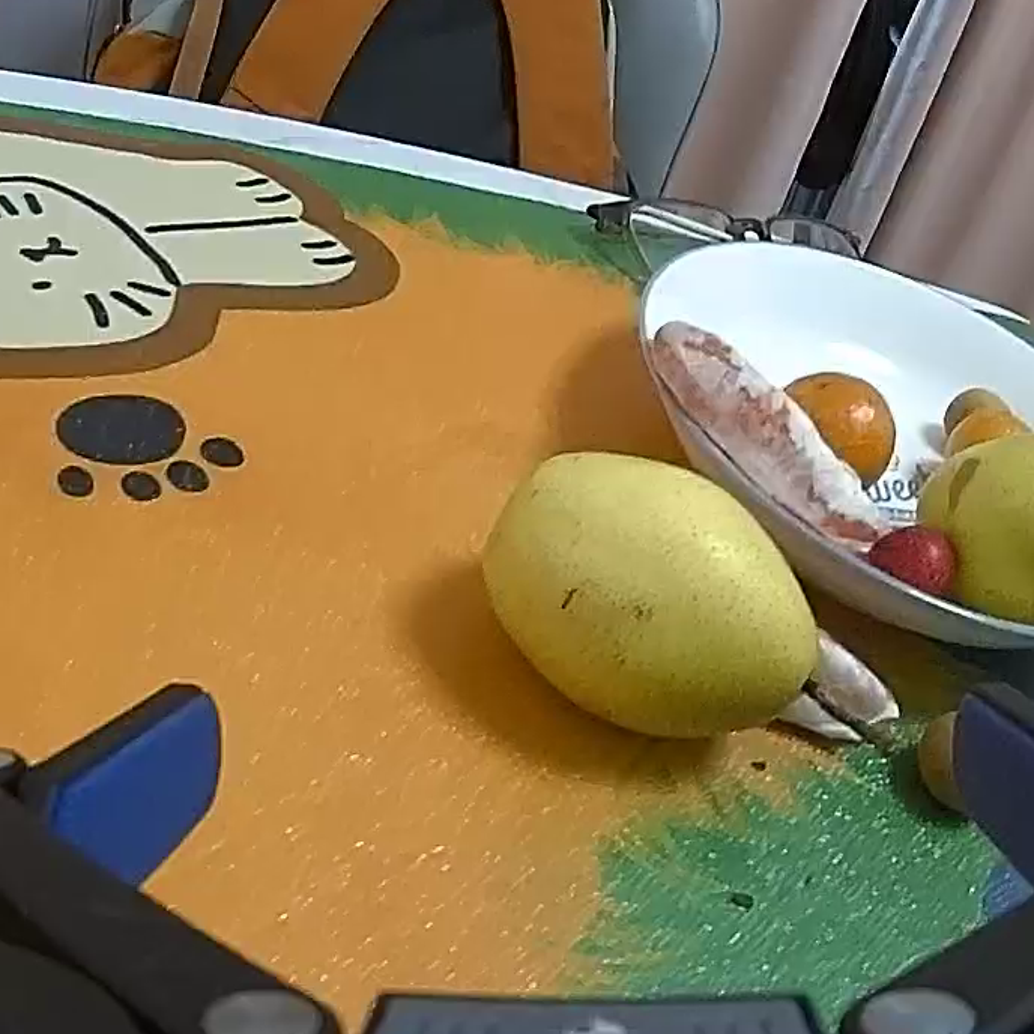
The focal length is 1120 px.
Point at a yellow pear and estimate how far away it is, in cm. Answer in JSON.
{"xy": [647, 595], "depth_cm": 23.6}
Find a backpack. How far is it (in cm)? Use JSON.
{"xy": [371, 12], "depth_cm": 69.6}
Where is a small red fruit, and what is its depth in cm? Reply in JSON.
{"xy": [914, 555], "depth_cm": 30.6}
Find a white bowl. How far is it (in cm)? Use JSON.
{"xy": [797, 311], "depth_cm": 42.6}
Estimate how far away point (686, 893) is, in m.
0.234
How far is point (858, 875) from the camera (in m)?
0.251
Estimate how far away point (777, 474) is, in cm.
30.6
